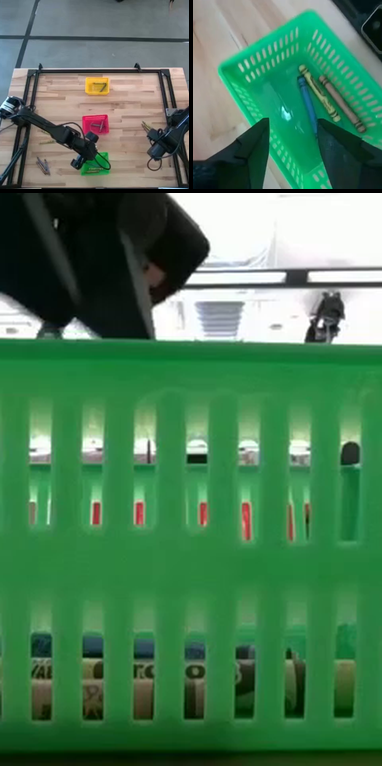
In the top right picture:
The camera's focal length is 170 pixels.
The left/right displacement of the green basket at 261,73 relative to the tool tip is 30 mm left.
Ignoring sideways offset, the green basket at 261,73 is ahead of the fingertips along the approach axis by 99 mm.
